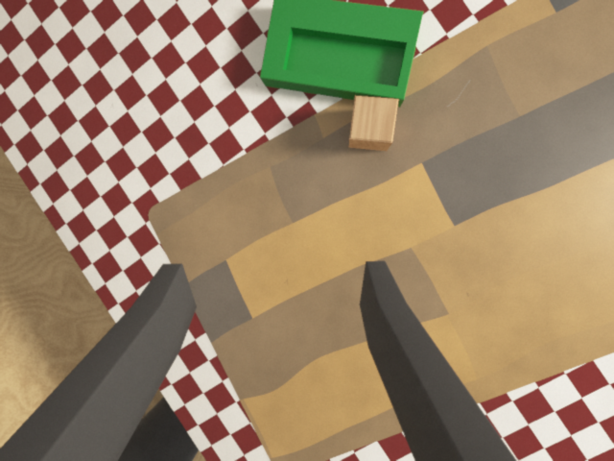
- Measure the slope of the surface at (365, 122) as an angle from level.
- 0 degrees
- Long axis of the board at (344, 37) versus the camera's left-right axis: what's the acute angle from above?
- 11 degrees
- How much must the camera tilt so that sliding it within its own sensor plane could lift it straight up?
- 82 degrees
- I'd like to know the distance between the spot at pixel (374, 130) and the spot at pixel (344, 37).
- 7.0 cm
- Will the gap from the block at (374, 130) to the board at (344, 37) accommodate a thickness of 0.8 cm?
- no
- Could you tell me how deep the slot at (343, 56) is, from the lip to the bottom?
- 0.8 cm
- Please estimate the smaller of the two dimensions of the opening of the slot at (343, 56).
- 2.8 cm
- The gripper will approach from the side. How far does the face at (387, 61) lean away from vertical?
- 90 degrees
